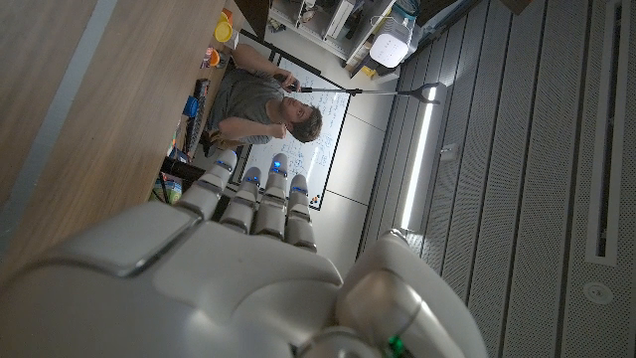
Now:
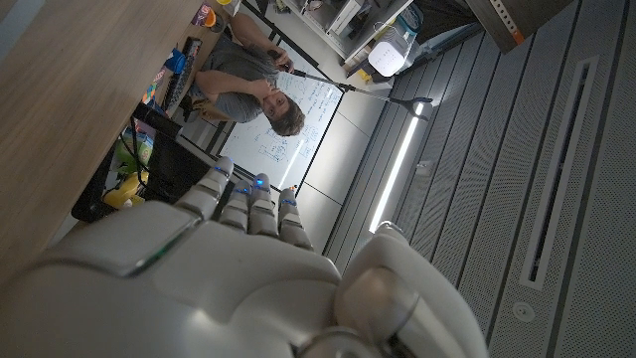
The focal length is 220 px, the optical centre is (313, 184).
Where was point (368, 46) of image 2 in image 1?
[367, 42]
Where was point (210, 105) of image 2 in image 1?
[226, 135]
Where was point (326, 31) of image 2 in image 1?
[323, 37]
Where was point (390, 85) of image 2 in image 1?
[396, 74]
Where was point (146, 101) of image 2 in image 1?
[169, 152]
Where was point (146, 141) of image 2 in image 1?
[175, 187]
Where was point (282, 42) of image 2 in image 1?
[283, 59]
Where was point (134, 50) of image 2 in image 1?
[154, 113]
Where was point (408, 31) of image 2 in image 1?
[407, 16]
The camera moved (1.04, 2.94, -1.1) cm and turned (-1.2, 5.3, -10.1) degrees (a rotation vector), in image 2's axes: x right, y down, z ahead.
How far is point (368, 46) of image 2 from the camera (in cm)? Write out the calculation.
Same point in image 1: (367, 42)
Lens distortion: small, but non-square pixels can throw off triangulation
Depth ≈ 200.7 cm
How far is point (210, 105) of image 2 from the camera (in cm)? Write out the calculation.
Same point in image 1: (226, 135)
Lens distortion: small, but non-square pixels can throw off triangulation
Depth ≈ 135.2 cm
